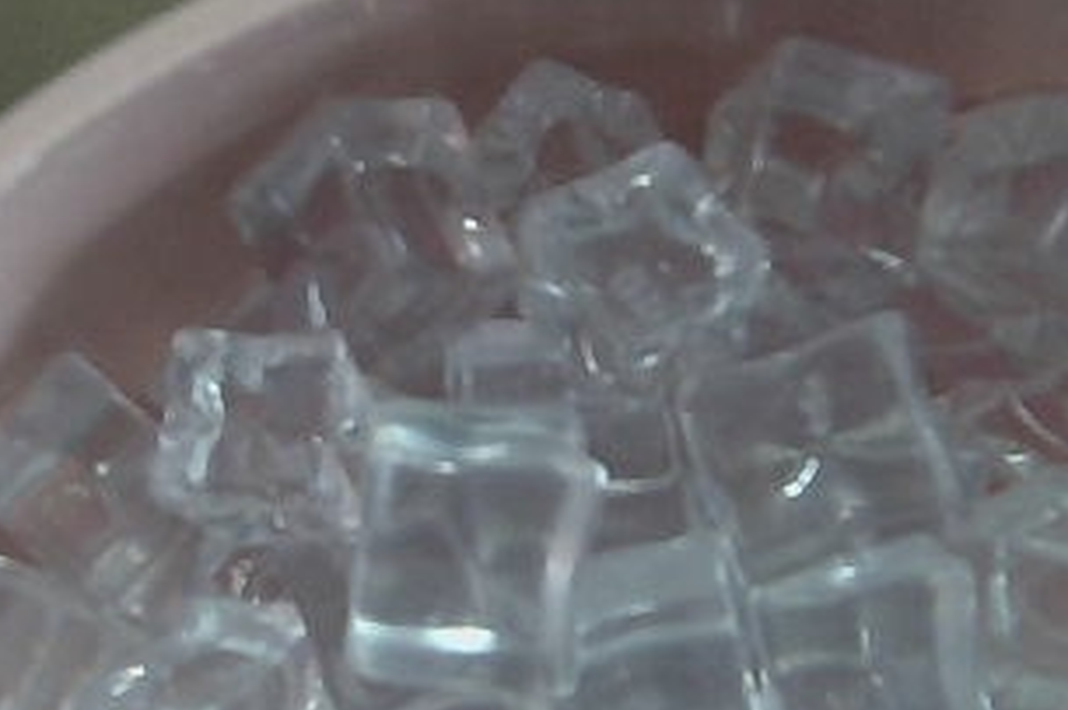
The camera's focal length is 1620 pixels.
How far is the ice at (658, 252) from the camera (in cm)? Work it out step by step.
True span: about 2.3 cm
Edge pixels: (534, 319), (732, 213)
Apparent span = sqrt((732 - 534)^2 + (319 - 213)^2) = 225 px
Distance = focal length * true span / apparent span = 1620 * 2.3 / 225 = 16.6 cm
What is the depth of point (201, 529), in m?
0.176
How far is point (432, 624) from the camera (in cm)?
16.2
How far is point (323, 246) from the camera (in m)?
0.173
